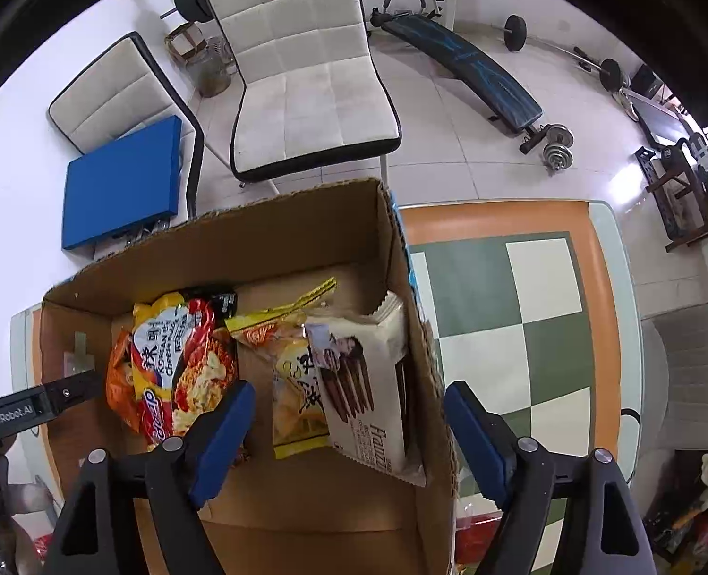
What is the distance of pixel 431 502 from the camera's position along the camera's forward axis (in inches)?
6.03

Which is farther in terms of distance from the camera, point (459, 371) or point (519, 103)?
point (519, 103)

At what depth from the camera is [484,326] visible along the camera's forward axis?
0.826ft

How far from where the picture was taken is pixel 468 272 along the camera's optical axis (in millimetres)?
263

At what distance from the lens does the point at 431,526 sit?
15.0 cm

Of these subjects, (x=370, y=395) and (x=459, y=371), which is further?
(x=459, y=371)

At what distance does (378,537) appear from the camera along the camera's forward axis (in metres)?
0.196

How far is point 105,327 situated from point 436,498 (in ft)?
1.296

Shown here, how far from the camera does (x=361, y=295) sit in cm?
25.5

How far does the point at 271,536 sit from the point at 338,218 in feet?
0.987

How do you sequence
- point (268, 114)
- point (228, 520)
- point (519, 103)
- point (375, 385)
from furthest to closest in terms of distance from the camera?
point (519, 103) → point (268, 114) → point (228, 520) → point (375, 385)

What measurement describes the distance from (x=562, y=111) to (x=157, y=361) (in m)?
1.889

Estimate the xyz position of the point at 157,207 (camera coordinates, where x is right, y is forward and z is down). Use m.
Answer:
(-0.456, 0.552, -0.195)

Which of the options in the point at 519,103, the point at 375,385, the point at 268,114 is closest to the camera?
the point at 375,385

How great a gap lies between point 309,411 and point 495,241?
0.234 metres

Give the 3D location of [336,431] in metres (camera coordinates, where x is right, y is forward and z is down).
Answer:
(-0.013, 0.194, 0.104)

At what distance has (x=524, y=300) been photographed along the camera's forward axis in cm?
25.3

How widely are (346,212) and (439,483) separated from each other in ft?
0.568

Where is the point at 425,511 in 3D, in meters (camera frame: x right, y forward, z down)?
(0.056, 0.170, 0.169)

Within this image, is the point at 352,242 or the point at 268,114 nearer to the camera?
the point at 352,242

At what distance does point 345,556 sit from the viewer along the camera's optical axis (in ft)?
0.560

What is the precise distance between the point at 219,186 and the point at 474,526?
4.283ft

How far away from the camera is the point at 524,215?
26.8 centimetres
